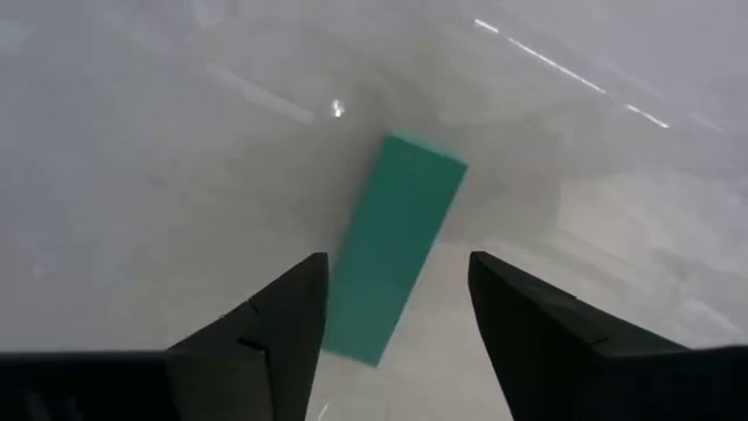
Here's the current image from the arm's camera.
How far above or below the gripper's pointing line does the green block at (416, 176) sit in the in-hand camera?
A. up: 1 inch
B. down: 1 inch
A. up: 1 inch
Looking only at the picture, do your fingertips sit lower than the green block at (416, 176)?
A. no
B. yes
B. yes
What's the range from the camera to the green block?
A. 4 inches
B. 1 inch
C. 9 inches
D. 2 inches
A. 4 inches
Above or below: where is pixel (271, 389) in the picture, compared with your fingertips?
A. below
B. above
A. below
